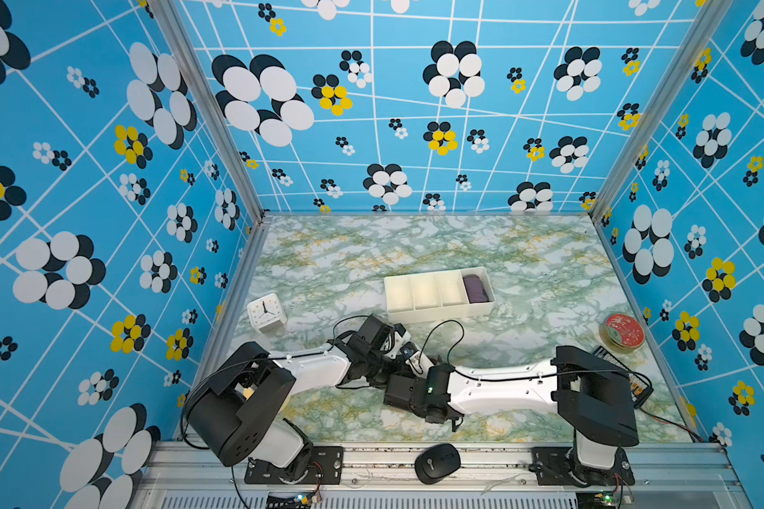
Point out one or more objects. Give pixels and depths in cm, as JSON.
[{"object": "round red lid tin", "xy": [620, 333], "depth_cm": 90.3}, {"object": "aluminium front rail frame", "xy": [175, 479], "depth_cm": 73.8}, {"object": "purple rolled sock", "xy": [475, 289], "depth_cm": 97.0}, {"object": "black computer mouse", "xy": [433, 463], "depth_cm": 73.2}]
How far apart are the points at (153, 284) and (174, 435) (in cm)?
37.4
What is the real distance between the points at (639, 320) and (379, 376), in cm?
77.6
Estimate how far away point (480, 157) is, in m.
1.10
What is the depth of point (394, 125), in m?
1.01
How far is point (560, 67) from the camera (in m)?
0.89
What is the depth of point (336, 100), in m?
0.96
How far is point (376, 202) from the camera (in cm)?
125.2
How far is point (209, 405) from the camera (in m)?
0.45
